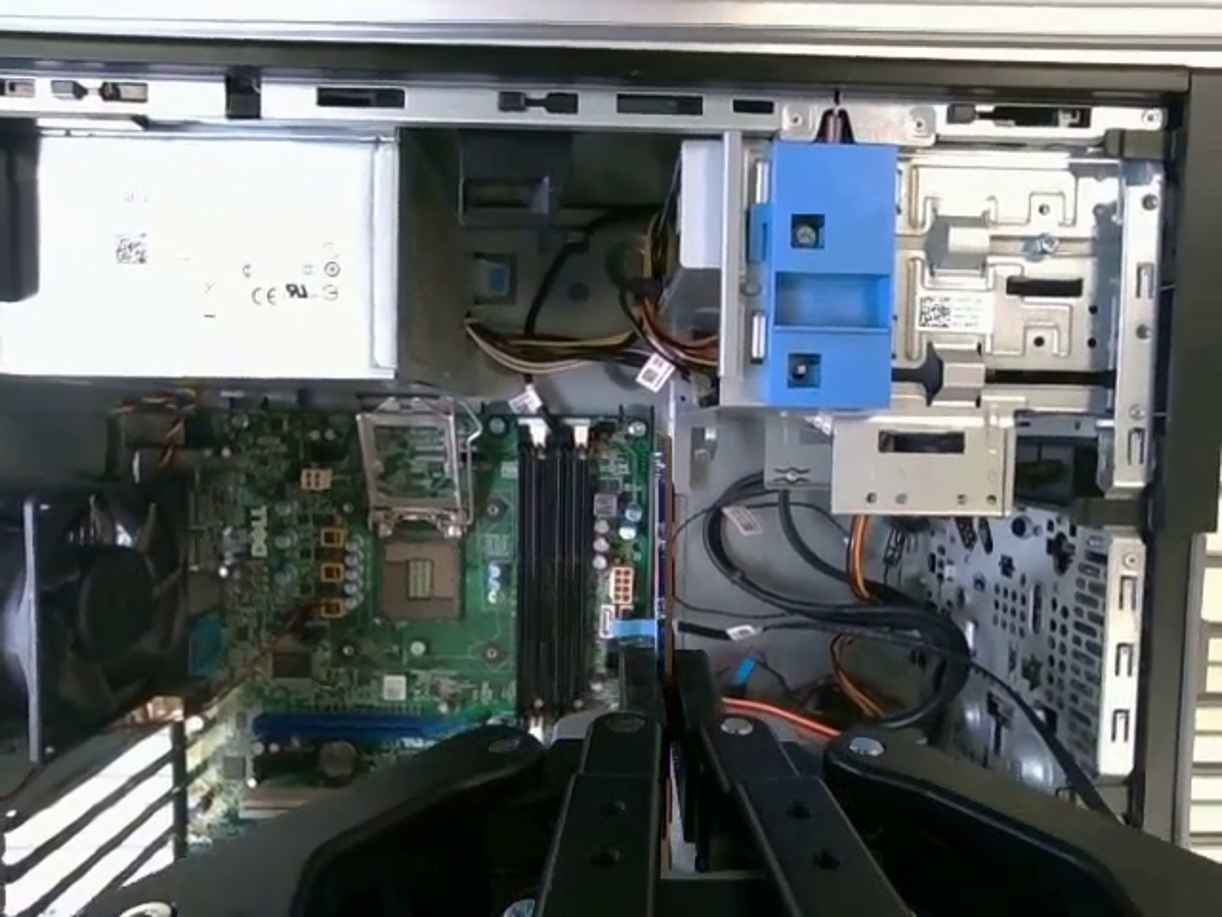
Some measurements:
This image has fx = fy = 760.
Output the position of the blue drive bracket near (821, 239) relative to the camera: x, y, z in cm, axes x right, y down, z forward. [6.5, -7.1, 23.3]
